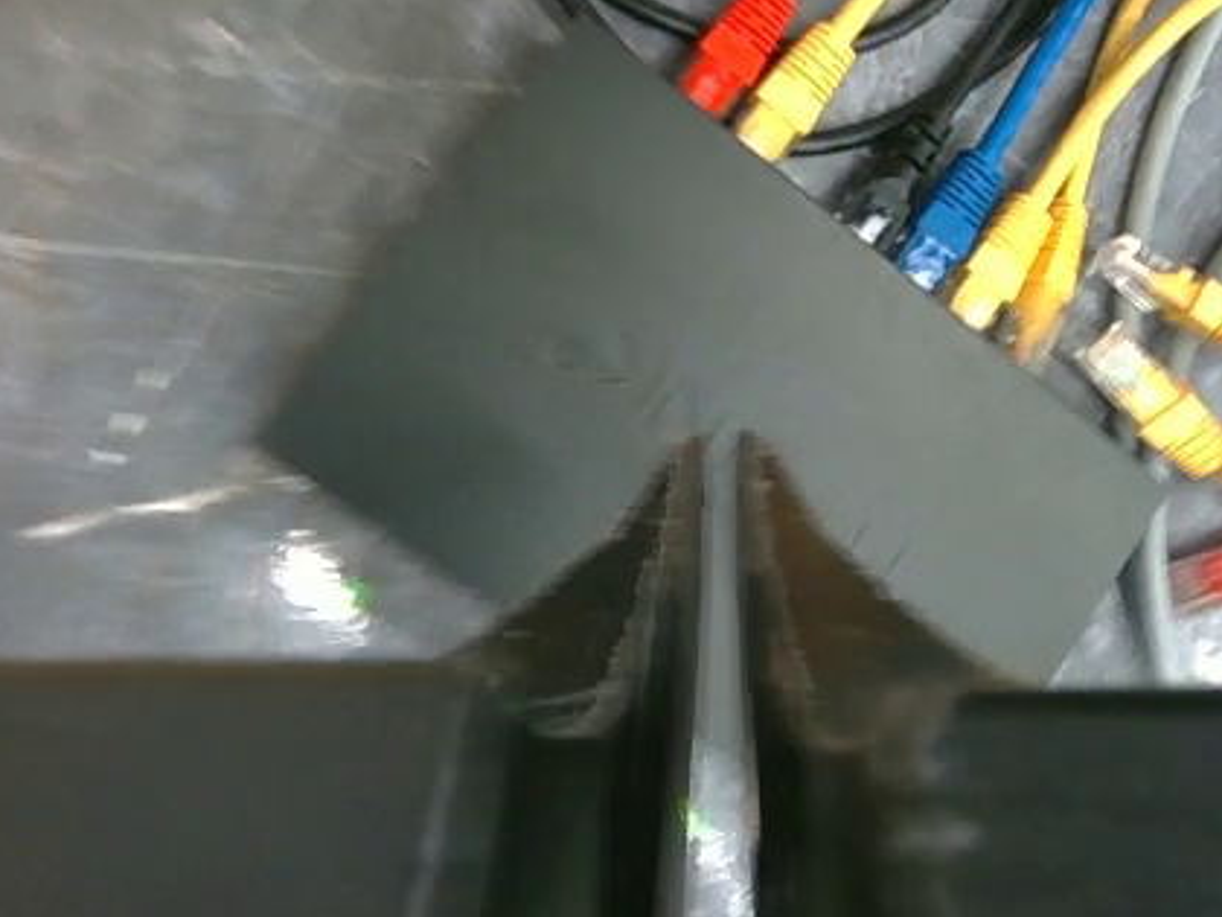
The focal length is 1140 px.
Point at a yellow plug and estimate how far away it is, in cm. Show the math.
Pixel: (801, 85)
Endpoints: (752, 151), (841, 32)
Size in the image = √((841 - 752)² + (151 - 32)²) = 149 px
Actual size ≈ 3.2 cm
Distance = focal length × actual size / size in the image = 1140 × 3.2 / 149 = 24.5 cm
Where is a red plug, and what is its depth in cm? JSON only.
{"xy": [743, 42], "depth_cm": 23.1}
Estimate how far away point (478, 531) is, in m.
0.207
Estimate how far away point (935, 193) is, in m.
0.241
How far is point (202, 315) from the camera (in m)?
0.219
